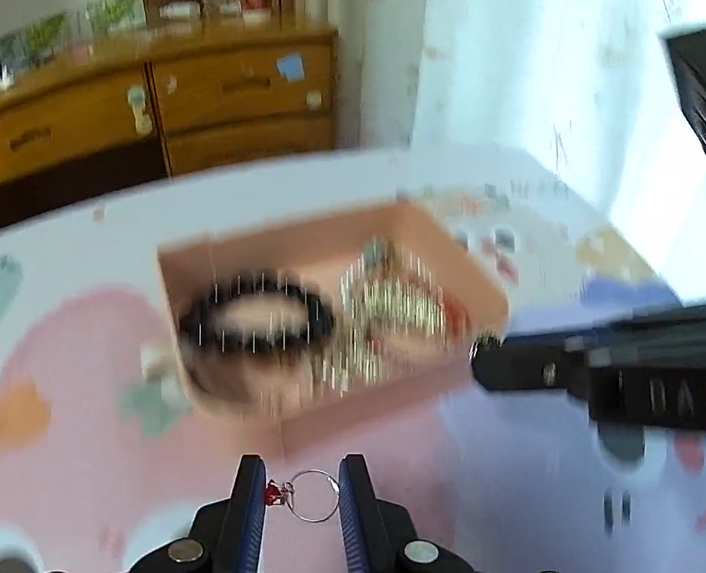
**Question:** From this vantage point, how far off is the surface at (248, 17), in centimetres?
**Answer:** Its depth is about 82.9cm.

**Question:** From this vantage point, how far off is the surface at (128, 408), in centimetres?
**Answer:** Roughly 21.5cm from the viewpoint.

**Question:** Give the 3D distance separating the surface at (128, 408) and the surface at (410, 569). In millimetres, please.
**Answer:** Close to 204mm.

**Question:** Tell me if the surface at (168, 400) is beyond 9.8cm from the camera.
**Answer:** Yep.

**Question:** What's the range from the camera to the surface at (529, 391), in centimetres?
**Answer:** Around 16.2cm.

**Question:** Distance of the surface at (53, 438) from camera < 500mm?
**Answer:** Yep.

